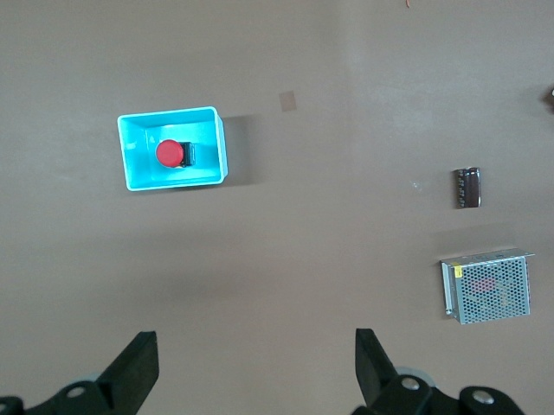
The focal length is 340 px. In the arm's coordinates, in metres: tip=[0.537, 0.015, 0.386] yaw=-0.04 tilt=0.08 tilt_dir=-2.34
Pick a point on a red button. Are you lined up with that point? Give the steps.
Red button: at (170, 153)
Spot straight below the gripper: (286, 213)
Error right in the image ≈ -0.158 m
Error up in the image ≈ 0.100 m
Image right, in the arm's axes = (cos(yaw), sin(yaw)) = (cos(-0.04), sin(-0.04)) = (0.999, -0.040)
Image up, in the arm's axes = (-sin(yaw), cos(yaw)) = (0.040, 0.999)
Move = error right * image right + error up * image up = -0.158 * (0.999, -0.040) + 0.100 * (0.040, 0.999) = (-0.154, 0.106) m
New position = tip + move = (0.537, 0.015) + (-0.154, 0.106) = (0.383, 0.121) m
Distance to move = sqrt((-0.154)^2 + 0.106^2) = 0.187 m
Lined up (within 0.02 m)? 0.187 >= 0.02, so no
